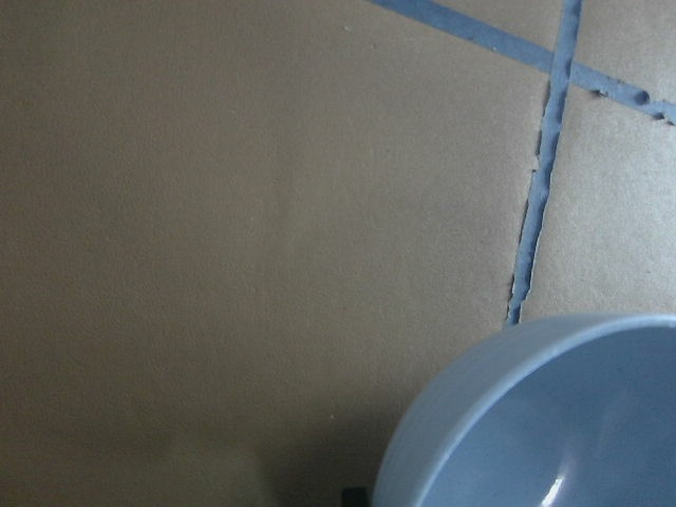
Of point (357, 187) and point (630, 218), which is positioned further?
point (630, 218)

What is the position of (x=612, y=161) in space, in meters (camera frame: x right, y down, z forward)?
(0.120, -0.042, 0.215)

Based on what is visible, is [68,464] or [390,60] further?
[390,60]

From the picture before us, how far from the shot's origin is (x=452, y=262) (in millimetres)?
191

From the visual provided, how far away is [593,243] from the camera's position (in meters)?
0.211

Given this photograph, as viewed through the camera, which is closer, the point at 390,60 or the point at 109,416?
the point at 109,416

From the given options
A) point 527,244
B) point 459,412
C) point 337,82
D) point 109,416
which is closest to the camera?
point 459,412

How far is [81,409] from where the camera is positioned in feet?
0.501

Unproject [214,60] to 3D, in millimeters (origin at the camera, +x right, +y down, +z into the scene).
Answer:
(-42, -66, 165)

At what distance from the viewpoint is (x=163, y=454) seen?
0.160 metres

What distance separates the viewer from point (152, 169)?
159 millimetres

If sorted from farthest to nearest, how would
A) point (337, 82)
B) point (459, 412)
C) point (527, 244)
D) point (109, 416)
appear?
point (527, 244), point (337, 82), point (109, 416), point (459, 412)

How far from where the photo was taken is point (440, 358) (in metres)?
0.190

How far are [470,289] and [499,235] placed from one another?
26 millimetres

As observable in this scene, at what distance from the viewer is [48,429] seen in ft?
0.492

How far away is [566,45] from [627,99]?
0.127 feet

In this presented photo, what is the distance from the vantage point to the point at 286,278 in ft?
0.565

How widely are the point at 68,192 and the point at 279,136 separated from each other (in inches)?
2.74

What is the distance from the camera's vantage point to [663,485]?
17.7cm

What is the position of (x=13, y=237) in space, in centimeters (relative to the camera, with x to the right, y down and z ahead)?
(-9.8, -0.6, 14.8)

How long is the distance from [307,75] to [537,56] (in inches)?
3.92

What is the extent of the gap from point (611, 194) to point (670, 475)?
11.3 cm

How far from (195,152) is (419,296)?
9.6cm
